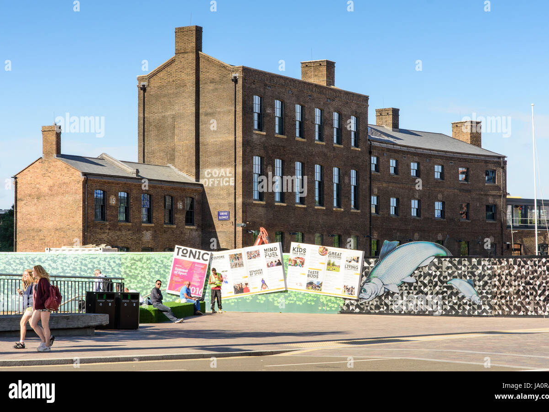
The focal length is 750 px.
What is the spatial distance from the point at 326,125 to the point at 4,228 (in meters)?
29.9

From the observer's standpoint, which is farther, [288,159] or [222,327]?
[288,159]

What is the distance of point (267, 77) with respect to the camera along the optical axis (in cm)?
4560

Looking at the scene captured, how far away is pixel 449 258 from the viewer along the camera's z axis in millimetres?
27714

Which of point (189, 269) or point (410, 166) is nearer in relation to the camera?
point (189, 269)

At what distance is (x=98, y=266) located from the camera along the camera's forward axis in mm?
33586

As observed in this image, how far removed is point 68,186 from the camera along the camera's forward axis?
41.1m

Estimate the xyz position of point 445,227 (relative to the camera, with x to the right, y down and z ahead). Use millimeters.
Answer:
(13752, 1705, 60044)

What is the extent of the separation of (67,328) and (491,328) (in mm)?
12159

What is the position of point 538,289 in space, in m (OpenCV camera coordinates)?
(9.35, 2.97, 26.45)

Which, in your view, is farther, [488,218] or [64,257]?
[488,218]

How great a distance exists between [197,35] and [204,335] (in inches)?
1224

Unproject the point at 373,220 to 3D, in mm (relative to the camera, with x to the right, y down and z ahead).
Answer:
(7123, 1038, 54052)

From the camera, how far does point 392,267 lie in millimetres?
28547

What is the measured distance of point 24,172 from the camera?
144 feet

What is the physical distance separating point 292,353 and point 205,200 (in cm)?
3032

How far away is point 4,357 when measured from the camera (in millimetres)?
13914

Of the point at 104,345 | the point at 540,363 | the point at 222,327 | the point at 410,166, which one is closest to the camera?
the point at 540,363

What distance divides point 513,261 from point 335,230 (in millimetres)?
23785

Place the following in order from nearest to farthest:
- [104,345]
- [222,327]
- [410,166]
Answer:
[104,345] < [222,327] < [410,166]

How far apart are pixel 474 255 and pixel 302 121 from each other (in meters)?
23.2

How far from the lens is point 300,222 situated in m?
47.8
